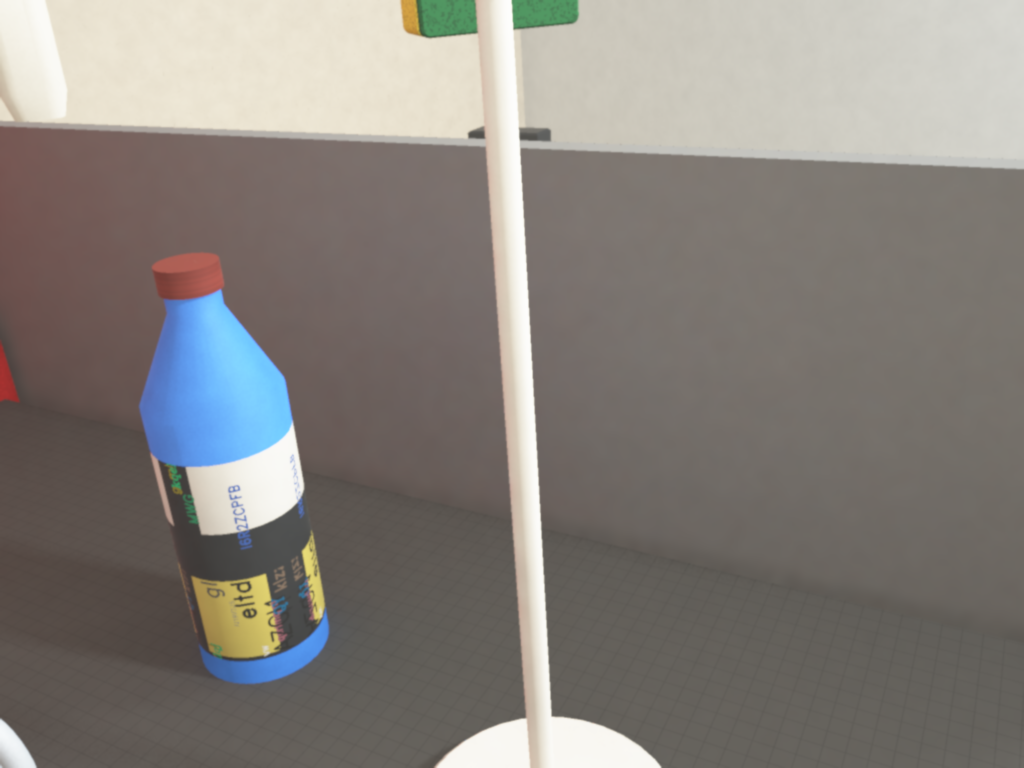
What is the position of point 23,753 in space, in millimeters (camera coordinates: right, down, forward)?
(-189, 143, 367)

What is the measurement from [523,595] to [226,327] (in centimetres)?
19.9

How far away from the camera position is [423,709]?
47.5cm

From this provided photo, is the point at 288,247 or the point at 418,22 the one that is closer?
the point at 418,22

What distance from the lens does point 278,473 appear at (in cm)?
46.5

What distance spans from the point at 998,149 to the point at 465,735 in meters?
2.629

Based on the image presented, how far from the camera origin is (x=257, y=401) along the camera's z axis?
447 mm

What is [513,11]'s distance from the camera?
0.416 metres

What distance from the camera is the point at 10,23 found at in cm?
22.1

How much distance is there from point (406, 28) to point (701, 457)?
0.291 m

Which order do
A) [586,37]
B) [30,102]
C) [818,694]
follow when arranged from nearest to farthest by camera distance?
1. [30,102]
2. [818,694]
3. [586,37]

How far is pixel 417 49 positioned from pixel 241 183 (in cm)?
344.1

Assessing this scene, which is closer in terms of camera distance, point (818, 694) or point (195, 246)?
point (818, 694)

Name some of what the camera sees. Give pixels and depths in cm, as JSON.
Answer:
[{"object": "bottle", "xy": [231, 483], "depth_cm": 45.0}]

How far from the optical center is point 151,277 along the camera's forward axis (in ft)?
2.380

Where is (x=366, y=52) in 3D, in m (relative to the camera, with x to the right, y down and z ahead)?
(-0.573, -1.306, 3.730)

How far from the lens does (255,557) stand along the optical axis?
0.470 meters

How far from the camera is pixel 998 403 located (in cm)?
46.8
